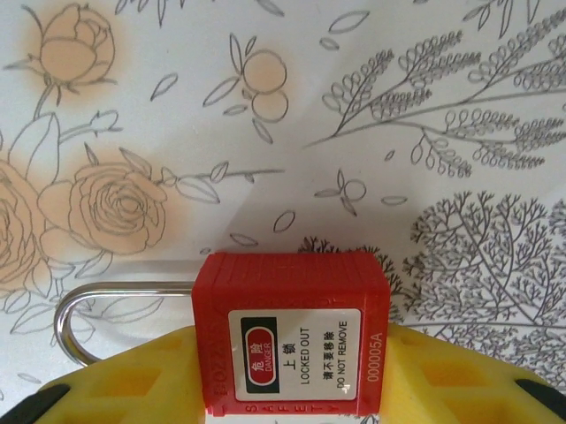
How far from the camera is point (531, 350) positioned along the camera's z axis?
10.5 cm

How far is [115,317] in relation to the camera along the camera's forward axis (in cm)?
10.3

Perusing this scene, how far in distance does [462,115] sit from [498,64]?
0.013m

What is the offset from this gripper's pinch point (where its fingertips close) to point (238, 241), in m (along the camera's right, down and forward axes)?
(-0.014, -0.027, 0.002)

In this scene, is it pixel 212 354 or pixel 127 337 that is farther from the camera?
pixel 127 337

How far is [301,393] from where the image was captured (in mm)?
85

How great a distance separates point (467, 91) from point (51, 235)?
0.379 feet

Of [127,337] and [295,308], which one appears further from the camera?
[127,337]

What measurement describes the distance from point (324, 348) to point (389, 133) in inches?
2.14

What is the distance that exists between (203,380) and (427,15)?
10.1cm

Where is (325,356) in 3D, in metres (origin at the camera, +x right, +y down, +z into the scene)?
(0.009, 0.034, 0.082)

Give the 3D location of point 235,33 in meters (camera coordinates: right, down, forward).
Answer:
(-0.011, -0.041, 0.079)

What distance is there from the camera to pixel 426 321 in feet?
0.336

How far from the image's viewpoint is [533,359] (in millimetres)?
106

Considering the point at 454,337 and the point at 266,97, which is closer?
the point at 266,97

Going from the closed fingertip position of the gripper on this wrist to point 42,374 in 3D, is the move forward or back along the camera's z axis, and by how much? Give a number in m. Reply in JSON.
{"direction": "forward", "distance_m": 0.017}

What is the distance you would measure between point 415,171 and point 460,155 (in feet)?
0.039

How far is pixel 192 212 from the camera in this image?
0.093 metres

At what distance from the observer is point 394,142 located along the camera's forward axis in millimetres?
86

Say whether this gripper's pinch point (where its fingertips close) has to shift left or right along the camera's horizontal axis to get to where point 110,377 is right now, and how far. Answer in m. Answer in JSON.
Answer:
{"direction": "left", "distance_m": 0.037}

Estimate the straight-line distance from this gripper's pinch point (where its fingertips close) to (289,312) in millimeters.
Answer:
20

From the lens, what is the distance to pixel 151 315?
10.3 cm

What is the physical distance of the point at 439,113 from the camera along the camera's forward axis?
84mm

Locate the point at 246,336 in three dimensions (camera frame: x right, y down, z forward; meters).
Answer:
(-0.009, 0.029, 0.080)
